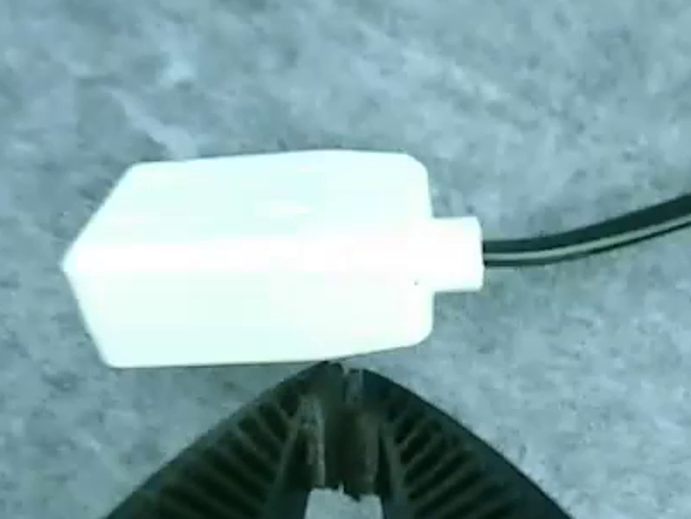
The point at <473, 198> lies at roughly 13.6 cm from the camera.
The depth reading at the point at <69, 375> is 16.0 cm.
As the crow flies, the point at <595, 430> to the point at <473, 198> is 5.7 cm.
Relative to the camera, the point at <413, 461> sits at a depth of 10.7 cm.
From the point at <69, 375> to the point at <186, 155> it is 5.4 cm.
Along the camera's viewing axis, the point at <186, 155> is 13.8 cm out.
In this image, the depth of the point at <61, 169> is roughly 14.1 cm.
